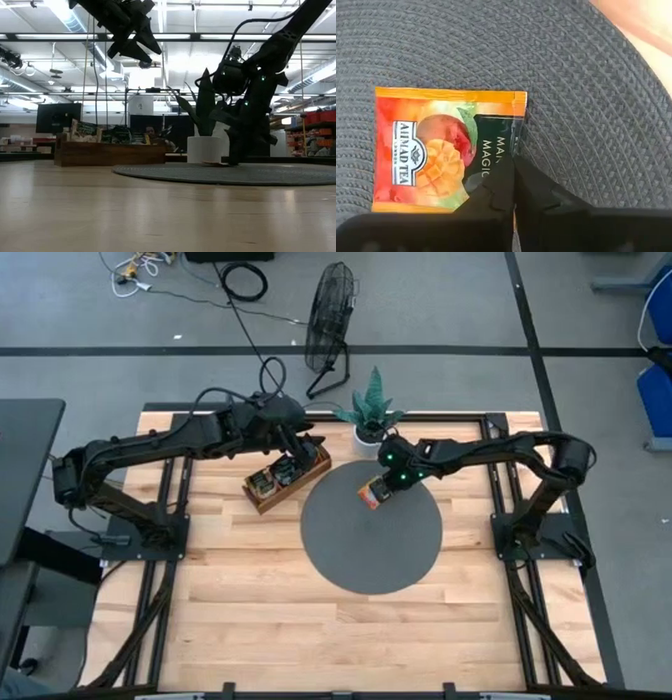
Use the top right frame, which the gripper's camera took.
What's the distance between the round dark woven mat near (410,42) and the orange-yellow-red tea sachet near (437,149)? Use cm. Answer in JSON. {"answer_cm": 5.9}
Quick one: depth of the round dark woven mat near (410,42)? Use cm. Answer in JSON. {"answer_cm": 11.6}
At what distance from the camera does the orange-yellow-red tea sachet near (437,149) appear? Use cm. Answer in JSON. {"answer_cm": 10.7}
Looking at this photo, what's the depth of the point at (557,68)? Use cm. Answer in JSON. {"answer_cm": 10.6}
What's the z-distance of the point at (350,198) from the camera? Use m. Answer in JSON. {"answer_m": 0.123}
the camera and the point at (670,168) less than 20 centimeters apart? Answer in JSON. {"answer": true}
